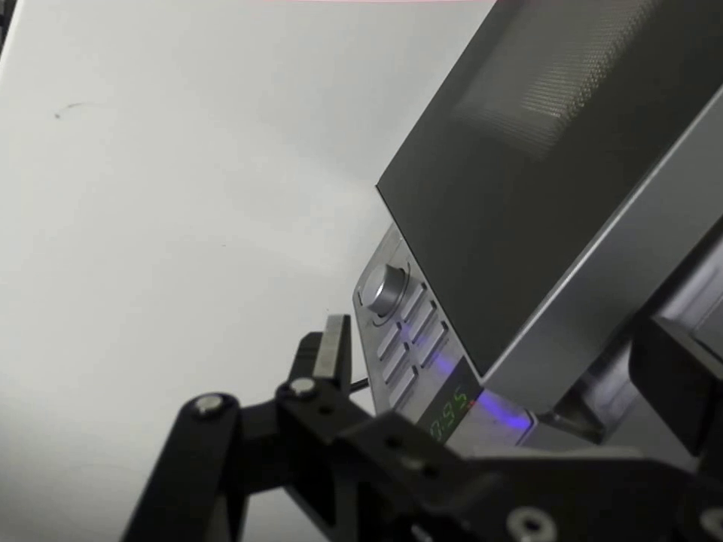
Camera-wise, the point at (609, 392) or the point at (161, 118), which is closer?
That would be the point at (609, 392).
Camera-wise, the point at (703, 46) or the point at (16, 173), which is closer?
That would be the point at (703, 46).
Camera-wise, the point at (117, 38) or the point at (550, 293), which is closer?
That would be the point at (550, 293).
Quick one: depth of the point at (0, 79), in centimetres?
It's roughly 33.4 centimeters from the lens.
Find the real distance, not the image one, between the point at (161, 118) and the point at (117, 38). (in centimetres)
My estimate is 5.2 centimeters.
How far is the point at (550, 293) away from the point at (0, 79), in centimetres?
Around 35.9 centimeters, point to point.
